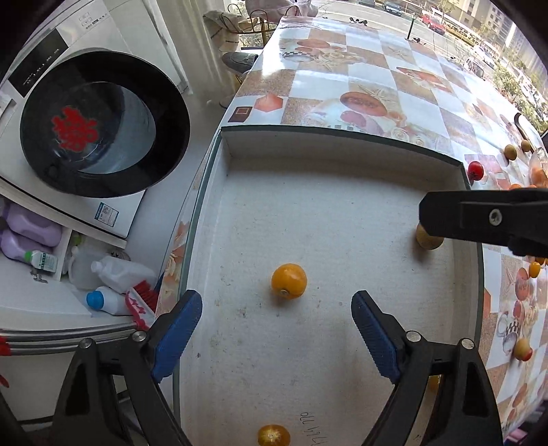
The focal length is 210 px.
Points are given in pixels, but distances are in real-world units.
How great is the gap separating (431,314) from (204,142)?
1.006 metres

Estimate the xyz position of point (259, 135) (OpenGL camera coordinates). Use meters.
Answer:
(-0.012, 0.073, -0.143)

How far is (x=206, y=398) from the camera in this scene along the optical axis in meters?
0.105

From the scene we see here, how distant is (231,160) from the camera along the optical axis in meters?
0.164

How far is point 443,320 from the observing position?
0.109 meters

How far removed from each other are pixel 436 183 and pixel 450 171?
0.019 m

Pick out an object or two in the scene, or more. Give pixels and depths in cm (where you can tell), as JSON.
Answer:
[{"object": "shallow white box", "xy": [343, 144]}, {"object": "yellow-orange tomato", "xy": [288, 280], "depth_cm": 11.5}]

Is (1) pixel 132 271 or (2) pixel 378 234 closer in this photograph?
(2) pixel 378 234

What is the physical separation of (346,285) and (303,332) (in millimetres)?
40

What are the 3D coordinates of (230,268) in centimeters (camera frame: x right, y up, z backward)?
(-3.0, -2.3, -13.6)

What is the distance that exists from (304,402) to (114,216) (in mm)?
850

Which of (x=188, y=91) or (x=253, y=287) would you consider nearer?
(x=253, y=287)

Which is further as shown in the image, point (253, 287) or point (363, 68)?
point (363, 68)

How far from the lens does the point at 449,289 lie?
0.380ft

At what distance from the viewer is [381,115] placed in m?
0.168

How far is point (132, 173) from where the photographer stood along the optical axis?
52.5cm

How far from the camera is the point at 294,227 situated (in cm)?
14.2

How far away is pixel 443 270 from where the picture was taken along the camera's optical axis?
12.1 centimetres
